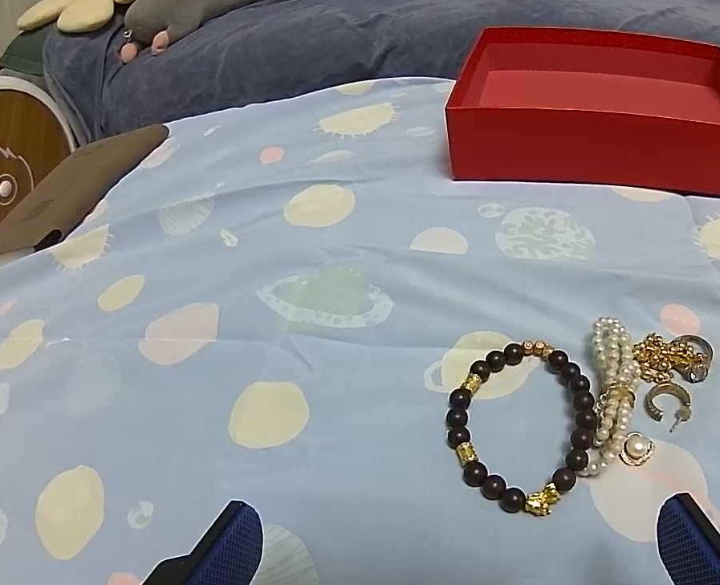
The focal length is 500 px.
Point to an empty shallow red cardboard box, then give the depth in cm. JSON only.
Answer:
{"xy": [630, 152], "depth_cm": 25.2}

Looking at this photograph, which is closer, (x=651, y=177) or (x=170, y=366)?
(x=170, y=366)

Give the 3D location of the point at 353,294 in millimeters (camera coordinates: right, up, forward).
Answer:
(-3, -1, 238)

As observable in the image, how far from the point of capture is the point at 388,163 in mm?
335

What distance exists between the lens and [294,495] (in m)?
0.166

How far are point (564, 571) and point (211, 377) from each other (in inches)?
6.53

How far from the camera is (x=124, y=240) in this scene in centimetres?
33.6

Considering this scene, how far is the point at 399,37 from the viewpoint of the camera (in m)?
0.815

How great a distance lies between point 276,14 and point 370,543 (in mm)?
1080

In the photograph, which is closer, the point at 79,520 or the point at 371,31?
the point at 79,520

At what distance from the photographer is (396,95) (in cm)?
43.4

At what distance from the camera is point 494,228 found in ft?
0.845

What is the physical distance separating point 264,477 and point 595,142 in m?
0.244

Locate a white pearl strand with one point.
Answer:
(612,394)

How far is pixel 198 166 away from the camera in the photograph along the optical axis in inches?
15.95

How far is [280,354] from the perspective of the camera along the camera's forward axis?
0.219 metres

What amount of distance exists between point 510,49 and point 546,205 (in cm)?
26.4

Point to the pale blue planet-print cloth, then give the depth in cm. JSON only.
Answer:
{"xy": [156, 277], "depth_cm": 29.4}

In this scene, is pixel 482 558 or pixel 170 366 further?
pixel 170 366

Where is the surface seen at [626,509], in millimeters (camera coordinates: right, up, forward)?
(85, -69, 133)
